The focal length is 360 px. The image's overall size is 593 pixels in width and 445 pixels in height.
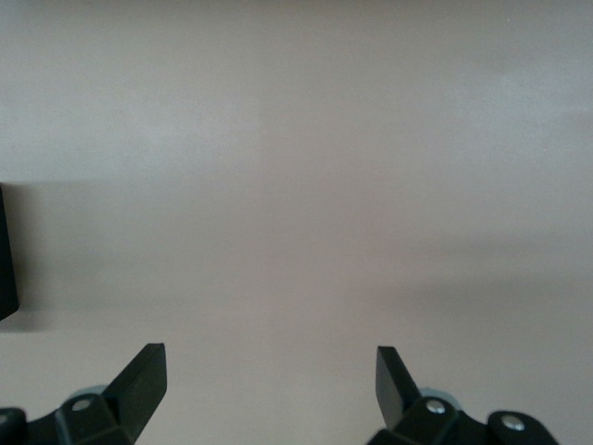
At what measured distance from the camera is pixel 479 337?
57.2 cm

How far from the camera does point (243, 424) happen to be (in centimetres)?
61.7

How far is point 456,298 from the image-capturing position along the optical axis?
565mm

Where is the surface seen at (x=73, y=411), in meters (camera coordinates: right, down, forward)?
(-0.064, 0.053, 0.101)

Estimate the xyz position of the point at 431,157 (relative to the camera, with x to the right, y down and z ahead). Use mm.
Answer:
(198, -100, 535)

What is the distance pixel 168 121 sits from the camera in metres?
0.548

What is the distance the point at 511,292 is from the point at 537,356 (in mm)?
118

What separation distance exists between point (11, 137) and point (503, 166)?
2.511 feet

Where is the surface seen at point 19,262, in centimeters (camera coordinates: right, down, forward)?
(-46.8, 6.5, 59.6)

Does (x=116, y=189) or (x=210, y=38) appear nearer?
(x=210, y=38)

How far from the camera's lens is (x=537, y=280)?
55.4 centimetres

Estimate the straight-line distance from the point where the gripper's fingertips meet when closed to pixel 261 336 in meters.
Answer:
0.449

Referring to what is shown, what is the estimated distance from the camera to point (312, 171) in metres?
0.548

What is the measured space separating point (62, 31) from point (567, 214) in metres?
0.812

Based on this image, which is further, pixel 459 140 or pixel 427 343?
pixel 427 343

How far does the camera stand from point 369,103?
529 millimetres

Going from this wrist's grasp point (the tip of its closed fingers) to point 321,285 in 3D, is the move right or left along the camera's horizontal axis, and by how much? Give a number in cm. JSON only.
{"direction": "right", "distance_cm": 4.6}

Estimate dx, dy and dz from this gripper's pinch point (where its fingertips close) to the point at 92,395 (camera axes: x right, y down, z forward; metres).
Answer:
(-0.057, -0.003, -0.047)

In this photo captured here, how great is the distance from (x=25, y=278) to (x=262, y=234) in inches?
16.28

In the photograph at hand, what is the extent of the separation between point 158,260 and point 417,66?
49.7 cm

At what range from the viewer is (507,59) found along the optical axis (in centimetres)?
51.0

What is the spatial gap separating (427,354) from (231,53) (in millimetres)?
562

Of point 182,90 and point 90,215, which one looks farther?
point 90,215

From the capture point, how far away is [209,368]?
605mm

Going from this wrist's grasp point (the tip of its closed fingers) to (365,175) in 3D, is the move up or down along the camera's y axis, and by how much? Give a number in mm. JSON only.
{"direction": "up", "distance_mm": 133}
